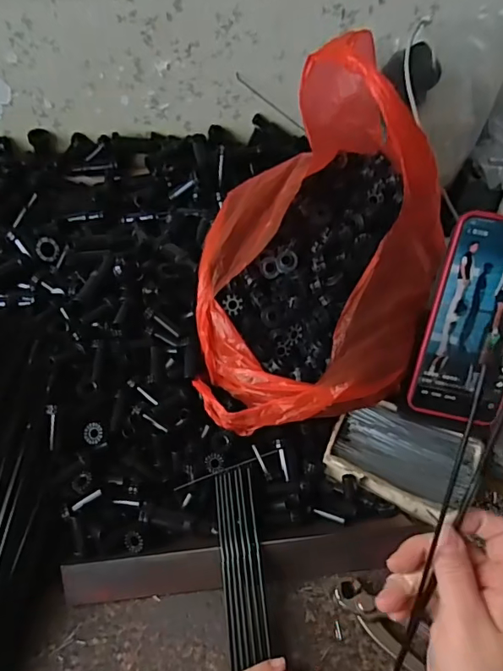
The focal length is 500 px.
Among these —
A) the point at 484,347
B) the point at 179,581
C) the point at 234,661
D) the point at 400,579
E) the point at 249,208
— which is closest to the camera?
the point at 400,579

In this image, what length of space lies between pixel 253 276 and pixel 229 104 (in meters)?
0.317

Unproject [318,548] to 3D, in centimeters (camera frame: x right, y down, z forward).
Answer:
(5.6, 18.0, 39.6)

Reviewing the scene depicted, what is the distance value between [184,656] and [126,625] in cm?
5.2

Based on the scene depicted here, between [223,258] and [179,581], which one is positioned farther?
[223,258]

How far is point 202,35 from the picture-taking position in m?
0.609

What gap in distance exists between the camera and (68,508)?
38.6 centimetres

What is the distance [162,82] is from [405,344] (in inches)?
17.09

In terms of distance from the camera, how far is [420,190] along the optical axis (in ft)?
1.427

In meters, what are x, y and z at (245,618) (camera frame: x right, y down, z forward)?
(-0.005, 0.217, 0.352)

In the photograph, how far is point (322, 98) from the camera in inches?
17.93

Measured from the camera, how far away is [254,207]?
19.10 inches

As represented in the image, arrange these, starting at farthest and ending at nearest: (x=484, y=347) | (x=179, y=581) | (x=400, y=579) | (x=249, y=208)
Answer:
(x=249, y=208) > (x=484, y=347) > (x=179, y=581) > (x=400, y=579)

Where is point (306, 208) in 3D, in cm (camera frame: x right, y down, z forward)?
(4.9, -10.9, 47.3)

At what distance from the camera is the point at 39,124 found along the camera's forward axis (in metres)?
0.646

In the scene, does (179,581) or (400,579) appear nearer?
(400,579)

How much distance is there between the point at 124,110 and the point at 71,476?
46.2cm

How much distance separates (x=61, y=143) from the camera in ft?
2.181

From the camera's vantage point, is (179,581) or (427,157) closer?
(179,581)

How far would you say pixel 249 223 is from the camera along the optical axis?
18.75 inches

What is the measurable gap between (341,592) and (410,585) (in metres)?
0.101

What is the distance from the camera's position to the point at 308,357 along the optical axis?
44.2 centimetres

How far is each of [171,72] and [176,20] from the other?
50 millimetres
